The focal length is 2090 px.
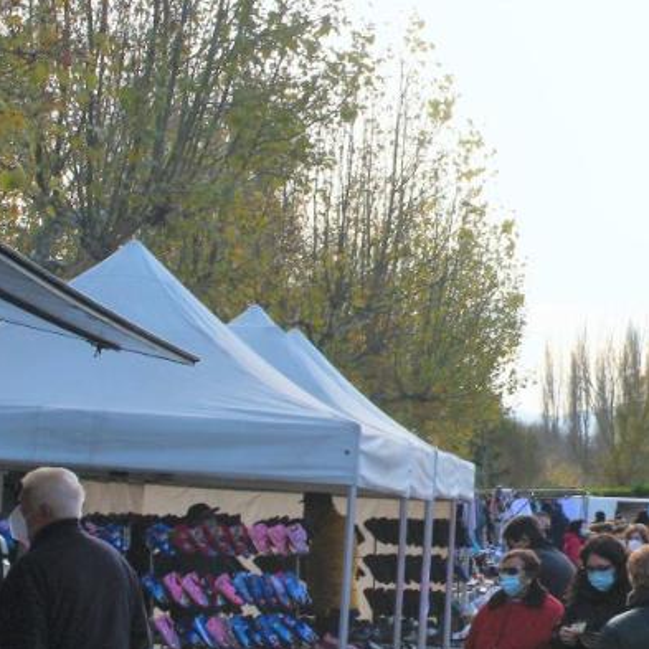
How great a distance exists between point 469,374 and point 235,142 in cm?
2144

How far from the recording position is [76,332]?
31.5ft

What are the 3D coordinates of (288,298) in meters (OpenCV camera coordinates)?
(-0.63, -0.45, 36.13)

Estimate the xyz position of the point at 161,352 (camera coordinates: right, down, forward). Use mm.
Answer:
(-787, 136, 10096)

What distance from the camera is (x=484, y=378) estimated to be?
4725 cm

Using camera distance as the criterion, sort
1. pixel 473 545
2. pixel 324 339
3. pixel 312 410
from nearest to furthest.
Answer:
pixel 312 410, pixel 473 545, pixel 324 339

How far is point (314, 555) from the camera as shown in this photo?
56.9ft

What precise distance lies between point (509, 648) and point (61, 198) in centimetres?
1261

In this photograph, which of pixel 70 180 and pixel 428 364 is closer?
pixel 70 180

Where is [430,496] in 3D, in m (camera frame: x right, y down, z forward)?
(0.77, 1.24, 15.10)

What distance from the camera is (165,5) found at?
24.8 metres

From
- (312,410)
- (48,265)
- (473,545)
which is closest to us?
(312,410)

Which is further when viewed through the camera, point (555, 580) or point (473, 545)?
point (473, 545)

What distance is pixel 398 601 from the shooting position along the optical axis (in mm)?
15074

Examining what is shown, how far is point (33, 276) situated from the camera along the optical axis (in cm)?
804

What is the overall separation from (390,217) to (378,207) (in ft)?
0.97

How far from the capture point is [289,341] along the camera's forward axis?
18225 millimetres

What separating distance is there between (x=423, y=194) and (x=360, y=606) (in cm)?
1995

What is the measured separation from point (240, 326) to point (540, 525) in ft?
19.2

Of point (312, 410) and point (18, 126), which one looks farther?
point (18, 126)

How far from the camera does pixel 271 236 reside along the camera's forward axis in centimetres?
3562

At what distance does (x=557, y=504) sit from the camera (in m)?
40.2

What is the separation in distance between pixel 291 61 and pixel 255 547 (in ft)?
50.3
